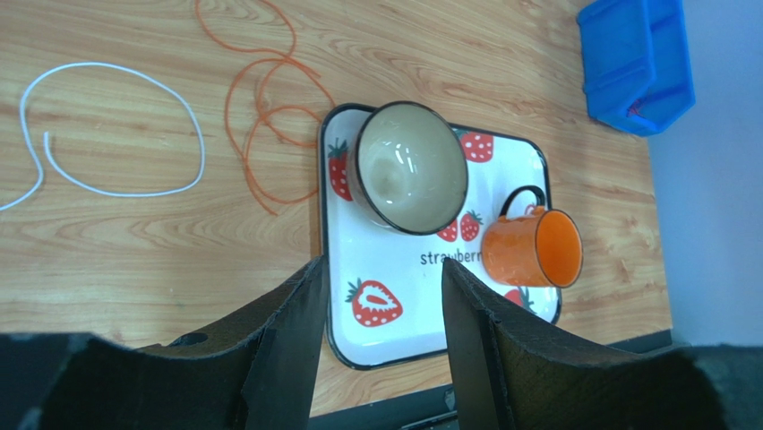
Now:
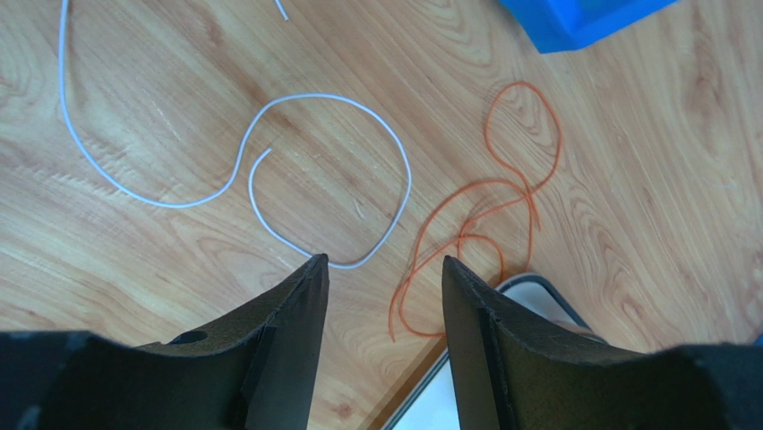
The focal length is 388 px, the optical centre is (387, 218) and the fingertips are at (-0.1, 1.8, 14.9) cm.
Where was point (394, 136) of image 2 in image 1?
[150, 79]
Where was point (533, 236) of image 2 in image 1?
[321, 84]
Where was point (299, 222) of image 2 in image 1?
[126, 177]
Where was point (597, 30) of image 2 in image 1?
out of view
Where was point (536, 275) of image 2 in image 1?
[344, 105]
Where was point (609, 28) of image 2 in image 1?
out of view
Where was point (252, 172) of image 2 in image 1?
[55, 163]
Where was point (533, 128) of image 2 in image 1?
[250, 15]
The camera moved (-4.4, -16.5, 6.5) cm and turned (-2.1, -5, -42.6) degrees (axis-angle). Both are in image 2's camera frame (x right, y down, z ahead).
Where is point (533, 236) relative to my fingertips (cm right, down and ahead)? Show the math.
Match in image 1: (321, 84)
Lens distortion: small
Corrected for the turn = (321, 84) rotated by (2.1, 5, 42.6) degrees = (466, 72)
Shift in y = 72 - 236 = -164 px
Pixels from centre = 72 - 218 = -146 px
Depth = (focal length × move down - pixels from centre × move ahead) / shift = (388 × (-16.5) - (-146) × 6.5) / (-164) = (-6402 - (-949)) / (-164) = -5453 / (-164) = 33.2 cm
Right of the camera = (x - centre x) × depth / focal length = (533 - 387) × 33.2 / 388 = 12.5 cm
Down from the camera = (y - centre y) × depth / focal length = (236 - 218) × 33.2 / 388 = 1.5 cm
Offset = (right, down, depth) - fingertips = (12.5, 1.5, 33.2) - (-0.1, 1.8, 14.9) = (12.6, -0.3, 18.3) cm
Would closing now pinch that exact spot? no
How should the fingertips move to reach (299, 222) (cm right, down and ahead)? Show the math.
Match in image 1: (126, 177)
Lens distortion: small
Corrected for the turn = (126, 177) rotated by (2.1, 5, 42.6) degrees = (263, 17)
Shift in y = 17 - 222 = -205 px
Pixels from centre = 17 - 218 = -201 px
Depth = (focal length × move down - pixels from centre × move ahead) / shift = (388 × (-16.5) - (-201) × 6.5) / (-205) = (-6402 - (-1306.5)) / (-205) = -5095.5 / (-205) = 24.9 cm
Right of the camera = (x - centre x) × depth / focal length = (299 - 387) × 24.9 / 388 = -5.6 cm
Down from the camera = (y - centre y) × depth / focal length = (222 - 218) × 24.9 / 388 = 0.3 cm
Offset = (right, down, depth) - fingertips = (-5.6, 0.3, 24.9) - (-0.1, 1.8, 14.9) = (-5.5, -1.5, 10.0) cm
Would closing now pinch that exact spot? no
